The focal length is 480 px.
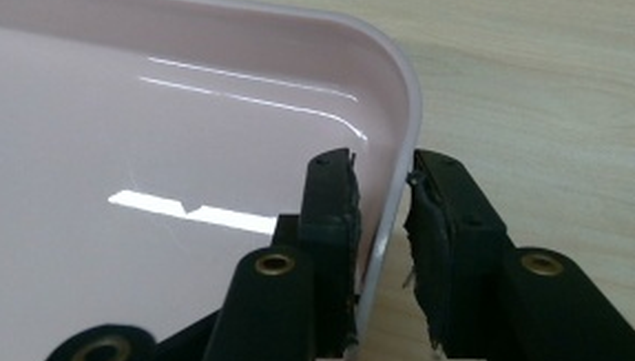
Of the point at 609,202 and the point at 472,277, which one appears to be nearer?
the point at 472,277

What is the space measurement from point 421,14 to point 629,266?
5.18 inches

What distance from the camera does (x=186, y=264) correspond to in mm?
165

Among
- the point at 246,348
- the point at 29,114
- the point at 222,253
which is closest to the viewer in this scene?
the point at 246,348

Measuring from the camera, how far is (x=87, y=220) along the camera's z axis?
175 millimetres

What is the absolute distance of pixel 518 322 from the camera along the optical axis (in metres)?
0.062

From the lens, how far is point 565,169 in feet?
0.600

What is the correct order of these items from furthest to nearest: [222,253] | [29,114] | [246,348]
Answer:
1. [29,114]
2. [222,253]
3. [246,348]

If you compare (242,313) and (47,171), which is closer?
(242,313)

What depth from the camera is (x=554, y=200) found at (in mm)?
182

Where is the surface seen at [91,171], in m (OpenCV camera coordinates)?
(-0.082, -0.003, 0.178)

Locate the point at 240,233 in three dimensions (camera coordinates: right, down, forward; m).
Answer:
(-0.026, 0.018, 0.164)

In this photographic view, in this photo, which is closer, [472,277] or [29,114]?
[472,277]

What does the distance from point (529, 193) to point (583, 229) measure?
23 mm

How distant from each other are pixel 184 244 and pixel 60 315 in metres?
0.048

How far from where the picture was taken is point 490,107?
195 mm

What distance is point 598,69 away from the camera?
189 mm

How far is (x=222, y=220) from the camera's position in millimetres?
166

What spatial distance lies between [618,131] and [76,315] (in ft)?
0.687

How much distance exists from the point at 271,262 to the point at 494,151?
143mm

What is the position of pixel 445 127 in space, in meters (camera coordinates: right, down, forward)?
(0.053, -0.022, 0.197)

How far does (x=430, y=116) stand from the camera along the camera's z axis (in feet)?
0.654
